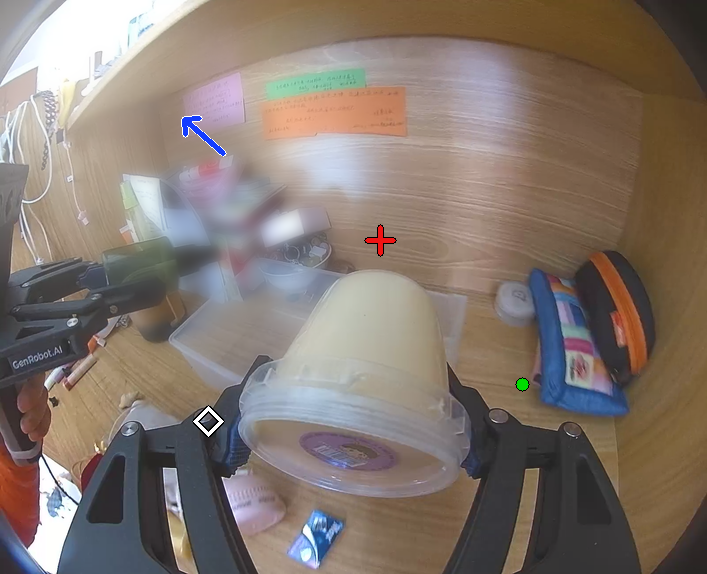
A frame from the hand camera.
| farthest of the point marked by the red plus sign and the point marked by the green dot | The point marked by the red plus sign |
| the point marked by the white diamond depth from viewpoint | 6.9cm |
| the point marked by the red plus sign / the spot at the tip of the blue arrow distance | 42.3cm |
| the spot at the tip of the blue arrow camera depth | 35.7cm |
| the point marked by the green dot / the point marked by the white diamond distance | 29.9cm |
